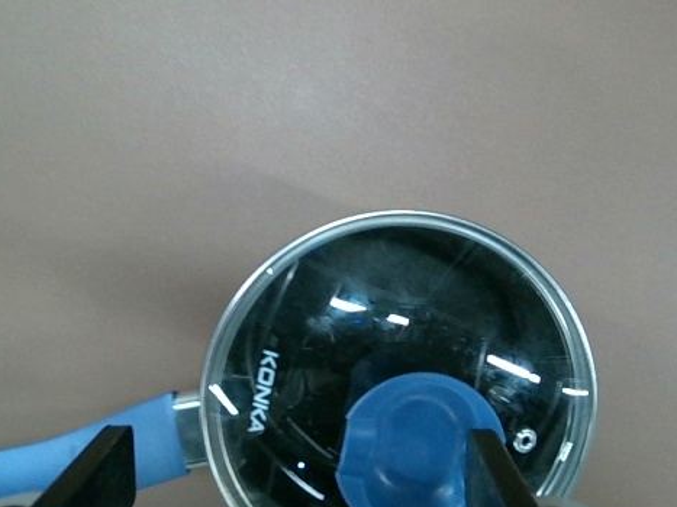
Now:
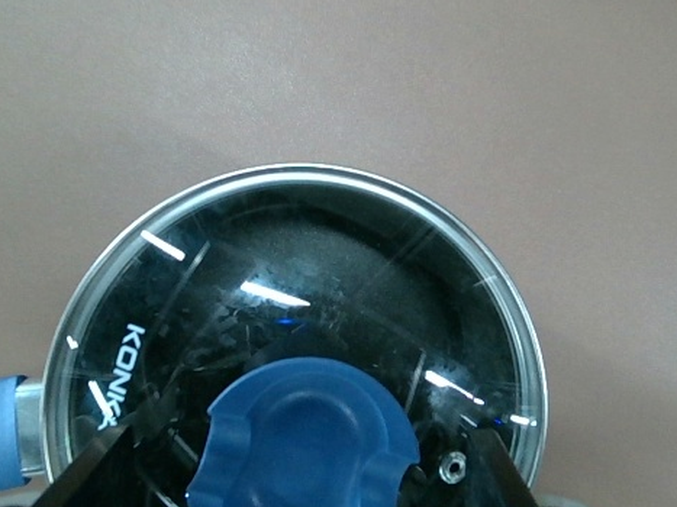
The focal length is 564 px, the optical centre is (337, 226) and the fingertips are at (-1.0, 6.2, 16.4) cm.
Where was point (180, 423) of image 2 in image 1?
[310, 422]
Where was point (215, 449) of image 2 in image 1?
[353, 443]
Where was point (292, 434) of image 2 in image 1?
[406, 427]
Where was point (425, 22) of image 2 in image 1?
[463, 53]
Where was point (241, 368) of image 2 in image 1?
[350, 374]
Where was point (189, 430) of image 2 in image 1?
[320, 427]
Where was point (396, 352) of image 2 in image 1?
[465, 345]
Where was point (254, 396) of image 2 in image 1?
[378, 403]
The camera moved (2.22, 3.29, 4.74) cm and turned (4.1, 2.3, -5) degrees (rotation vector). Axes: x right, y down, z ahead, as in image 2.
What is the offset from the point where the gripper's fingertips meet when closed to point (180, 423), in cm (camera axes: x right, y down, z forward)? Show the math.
Match in image 1: (310, 422)
Lens distortion: small
Without the rotation = (310, 422) rotated by (-4.1, -2.3, 5) degrees = (267, 465)
Shift in x = 267 - 180 = 87 px
Pixels from centre = 267 - 337 = -70 px
Depth = (focal length · move right - pixels from centre · move ahead) / shift = (564 · 2.22 - (-70) · 4.74) / 87 = (1252.08 - (-331.8)) / 87 = 1583.88 / 87 = 18.2 cm
Right of the camera = (x - centre x) · depth / focal length = (180 - 337) · 18.2 / 564 = -5.1 cm
Down from the camera = (y - centre y) · depth / focal length = (423 - 226) · 18.2 / 564 = 6.4 cm
From the fingertips = (right, down, depth) - fingertips = (-5.1, 6.4, 18.2) - (-1.0, 6.2, 16.4) = (-4.1, 0.2, 1.8) cm
Would the fingertips close on that exact spot? no
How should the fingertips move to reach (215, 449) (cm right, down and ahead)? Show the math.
Match in image 1: (353, 443)
Lens distortion: small
Without the rotation = (353, 443) rotated by (-4.1, -2.3, 5) degrees = (309, 490)
Shift in x = 309 - 215 = 94 px
Pixels from centre = 309 - 337 = -28 px
Depth = (focal length · move right - pixels from centre · move ahead) / shift = (564 · 2.22 - (-28) · 4.74) / 94 = (1252.08 - (-132.72)) / 94 = 1384.8 / 94 = 14.7 cm
Right of the camera = (x - centre x) · depth / focal length = (215 - 337) · 14.7 / 564 = -3.2 cm
Down from the camera = (y - centre y) · depth / focal length = (449 - 226) · 14.7 / 564 = 5.8 cm
From the fingertips = (right, down, depth) - fingertips = (-3.2, 5.8, 14.7) - (-1.0, 6.2, 16.4) = (-2.2, -0.4, -1.7) cm
Would the fingertips close on that exact spot? maybe
